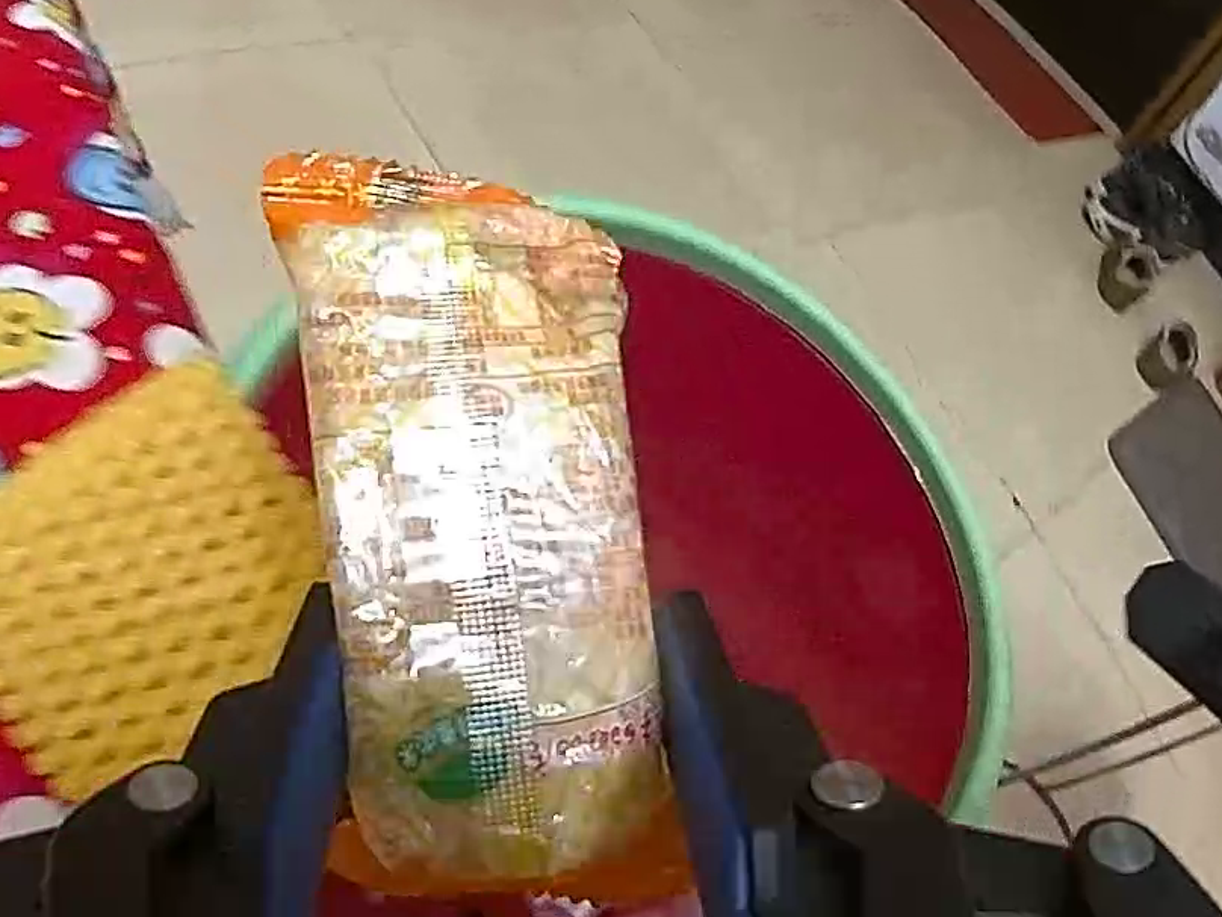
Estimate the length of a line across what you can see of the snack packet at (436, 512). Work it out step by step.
Actual size ~ 3.7 cm
Edge pixels: (325, 529), (633, 483)
Apparent size = sqrt((633 - 325)**2 + (529 - 483)**2) = 311 px
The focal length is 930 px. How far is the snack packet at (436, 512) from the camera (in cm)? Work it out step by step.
Distance = focal length * actual size / apparent size = 930 * 3.7 / 311 = 11.1 cm
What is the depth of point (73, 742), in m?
0.135
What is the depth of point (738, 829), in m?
0.072
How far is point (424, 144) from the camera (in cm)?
110.5
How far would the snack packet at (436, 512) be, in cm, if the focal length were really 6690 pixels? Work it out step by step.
Distance = focal length * actual size / apparent size = 6690 * 3.7 / 311 = 79.6 cm
